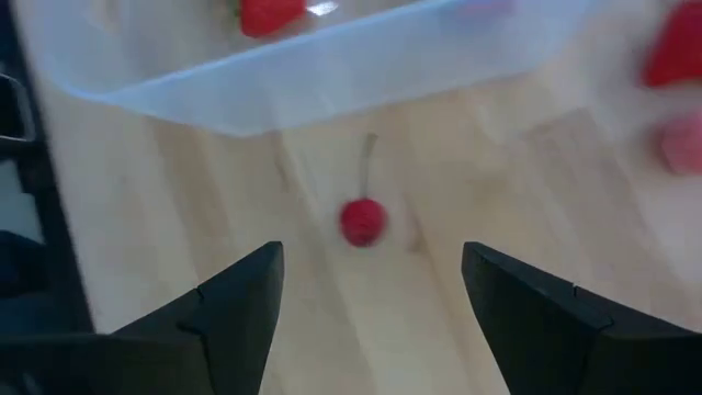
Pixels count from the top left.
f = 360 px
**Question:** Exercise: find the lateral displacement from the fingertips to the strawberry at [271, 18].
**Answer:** 1.9 inches left

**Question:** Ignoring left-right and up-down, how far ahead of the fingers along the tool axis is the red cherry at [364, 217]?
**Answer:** 2.3 inches

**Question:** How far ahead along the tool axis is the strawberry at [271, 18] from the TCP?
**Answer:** 3.5 inches

